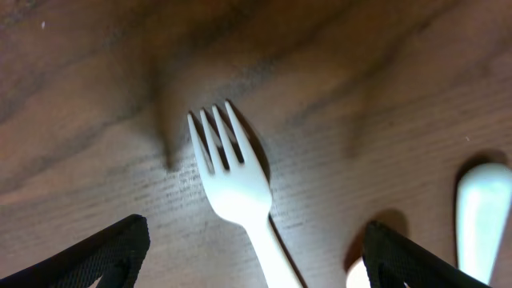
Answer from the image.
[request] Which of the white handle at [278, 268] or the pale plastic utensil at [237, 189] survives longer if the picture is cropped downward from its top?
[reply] the white handle
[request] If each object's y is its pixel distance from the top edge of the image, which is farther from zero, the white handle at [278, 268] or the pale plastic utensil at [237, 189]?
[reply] the white handle
